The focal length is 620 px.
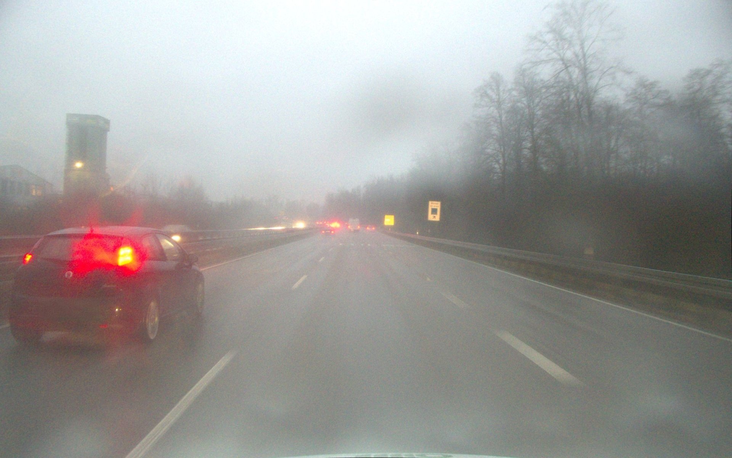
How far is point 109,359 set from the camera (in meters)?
6.24

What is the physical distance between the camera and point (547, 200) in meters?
31.5

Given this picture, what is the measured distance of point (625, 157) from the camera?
3095cm

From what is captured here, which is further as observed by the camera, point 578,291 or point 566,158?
point 566,158

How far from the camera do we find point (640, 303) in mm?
13247

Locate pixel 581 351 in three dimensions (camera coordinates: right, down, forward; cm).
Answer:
(268, 154, 787)

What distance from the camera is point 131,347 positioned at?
22.9 ft

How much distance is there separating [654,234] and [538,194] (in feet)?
49.2

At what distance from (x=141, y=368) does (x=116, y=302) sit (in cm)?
79

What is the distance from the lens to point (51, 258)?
6016 mm

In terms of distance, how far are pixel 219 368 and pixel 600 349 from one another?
480 centimetres

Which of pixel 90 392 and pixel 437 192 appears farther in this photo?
pixel 437 192

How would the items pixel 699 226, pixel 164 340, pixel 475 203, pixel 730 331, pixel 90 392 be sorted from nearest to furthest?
pixel 90 392, pixel 164 340, pixel 730 331, pixel 699 226, pixel 475 203

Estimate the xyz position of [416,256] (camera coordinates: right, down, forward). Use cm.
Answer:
(448, 300, 6207)

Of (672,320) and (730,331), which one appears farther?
(672,320)

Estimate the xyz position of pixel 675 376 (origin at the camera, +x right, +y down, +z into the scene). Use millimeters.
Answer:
(3340, 1582, 6779)

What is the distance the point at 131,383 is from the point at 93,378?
1.57 feet

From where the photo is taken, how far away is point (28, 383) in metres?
5.74

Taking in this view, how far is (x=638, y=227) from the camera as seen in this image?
2102cm

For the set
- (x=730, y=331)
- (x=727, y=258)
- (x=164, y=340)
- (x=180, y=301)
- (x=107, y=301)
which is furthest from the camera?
(x=727, y=258)

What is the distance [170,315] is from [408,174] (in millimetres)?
54049

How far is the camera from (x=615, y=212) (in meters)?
23.8

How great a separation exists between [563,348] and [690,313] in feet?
18.6
